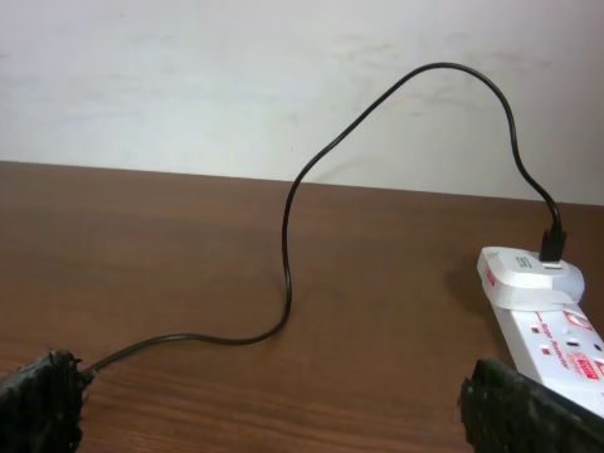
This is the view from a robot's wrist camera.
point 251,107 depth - 58.8 centimeters.
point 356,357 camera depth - 32.9 centimeters.
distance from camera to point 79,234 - 47.2 centimeters.
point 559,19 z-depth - 50.6 centimeters.
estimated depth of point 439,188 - 61.8 centimeters.
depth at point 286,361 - 32.1 centimeters.
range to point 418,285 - 41.9 centimeters.
